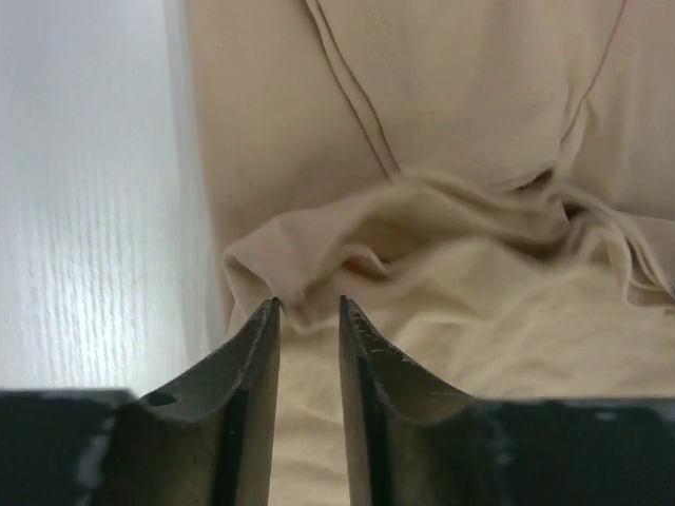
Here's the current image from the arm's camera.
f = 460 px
<question>Is the spot at pixel <406, 190> located more distant from the camera compared to the spot at pixel <493, 394>?
A. Yes
B. No</question>
<answer>B</answer>
<question>Q: distance between the spot at pixel <667, 127> and the spot at pixel <493, 394>?
A. 29.3 cm
B. 15.3 cm
C. 56.0 cm</question>
<answer>B</answer>
<question>Seen from the camera, which is farther off, the spot at pixel <89, 65> or the spot at pixel <667, 127>?
A. the spot at pixel <667, 127>
B. the spot at pixel <89, 65></question>
<answer>A</answer>
